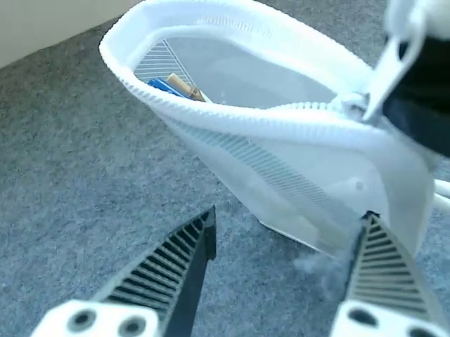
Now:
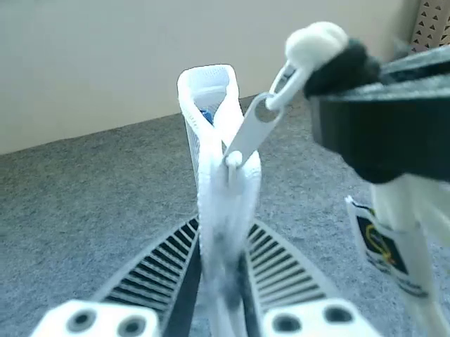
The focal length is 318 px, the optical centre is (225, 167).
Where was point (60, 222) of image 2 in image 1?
[64, 141]
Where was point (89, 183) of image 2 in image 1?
[82, 96]
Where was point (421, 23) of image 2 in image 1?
out of view
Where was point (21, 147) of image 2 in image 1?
[1, 65]
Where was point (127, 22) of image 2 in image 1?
out of view
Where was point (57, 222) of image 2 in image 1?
[61, 141]
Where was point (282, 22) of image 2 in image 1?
out of view
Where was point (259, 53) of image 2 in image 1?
out of view
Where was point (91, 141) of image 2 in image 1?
[71, 48]
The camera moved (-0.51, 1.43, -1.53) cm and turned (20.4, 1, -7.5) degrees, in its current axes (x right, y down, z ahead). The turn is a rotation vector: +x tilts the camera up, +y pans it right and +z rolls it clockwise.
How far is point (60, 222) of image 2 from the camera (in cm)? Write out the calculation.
Same point in image 1: (64, 141)
Lens distortion: small
With the camera's turn undone = (64, 141) rotated by (-20.4, -1, 7.5) degrees = (50, 234)
Shift in y = 234 - 222 = 12 px
Pixels from centre = 234 - 167 = 67 px
Depth = (focal length * move down - pixels from centre * move ahead) / shift = (318 * 1.43 - 67 * (-1.53)) / 12 = (454.74 - (-102.51)) / 12 = 557.25 / 12 = 46.4 cm
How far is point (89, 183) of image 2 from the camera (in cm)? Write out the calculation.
Same point in image 1: (82, 96)
Lens distortion: small
With the camera's turn undone = (82, 96) rotated by (-20.4, -1, 7.5) degrees = (82, 192)
Shift in y = 192 - 183 = 9 px, too small to triangulate
Depth by eye: about 52.9 cm
